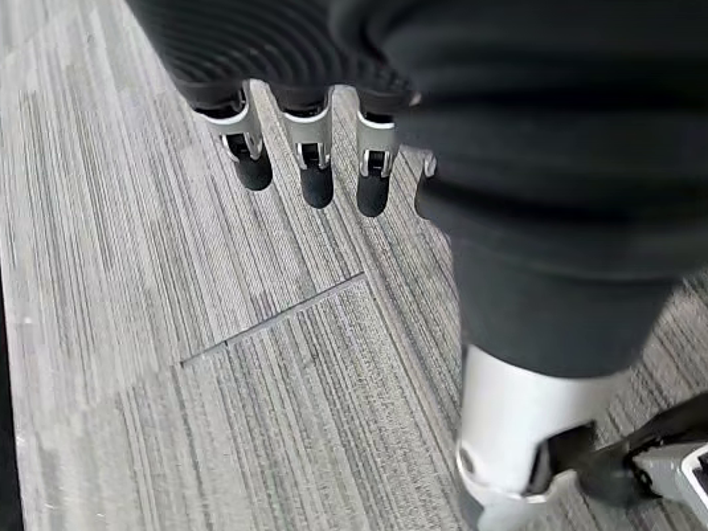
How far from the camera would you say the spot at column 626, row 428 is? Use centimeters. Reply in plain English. Maybe 36.3cm.
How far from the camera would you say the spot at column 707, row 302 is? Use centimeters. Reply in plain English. Maybe 38.0cm.
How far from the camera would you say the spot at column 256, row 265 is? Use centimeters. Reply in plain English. Maybe 54.2cm.
